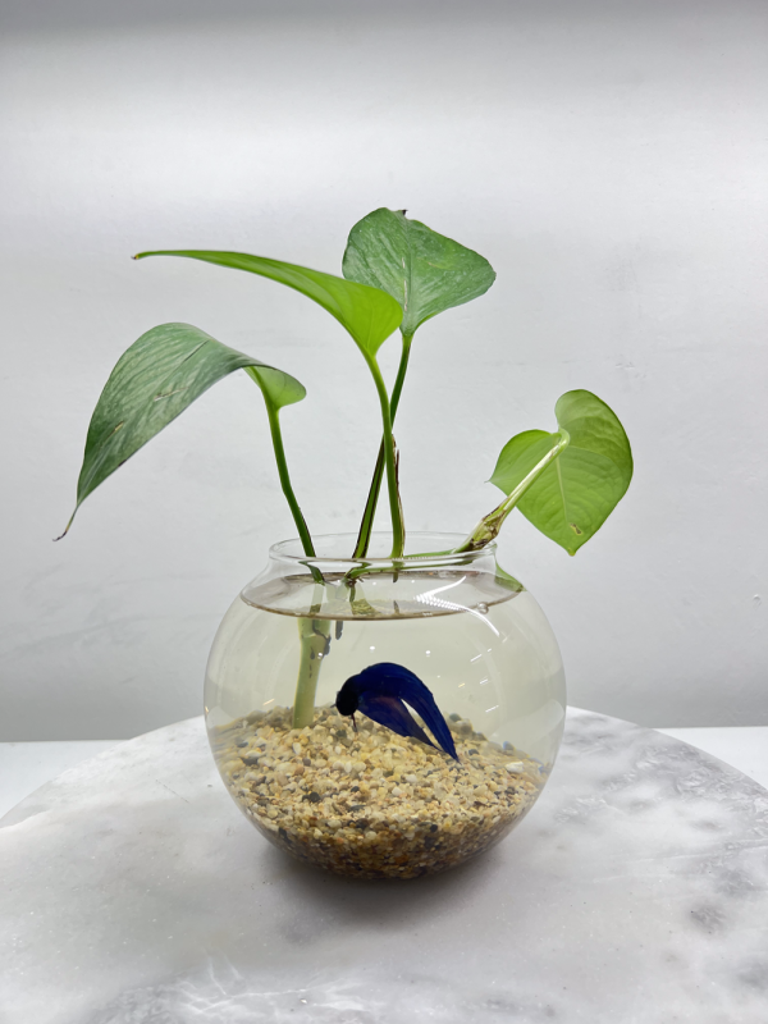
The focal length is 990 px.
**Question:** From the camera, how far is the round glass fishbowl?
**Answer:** That's 370 mm.

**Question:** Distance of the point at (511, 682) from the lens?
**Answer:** About 391 mm from the camera.

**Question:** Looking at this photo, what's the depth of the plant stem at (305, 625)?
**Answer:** It's about 390 mm away.

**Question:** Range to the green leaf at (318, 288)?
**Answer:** Approximately 358 mm.

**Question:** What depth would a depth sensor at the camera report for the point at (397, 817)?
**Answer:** About 368 mm.

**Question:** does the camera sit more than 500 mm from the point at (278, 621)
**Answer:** No.

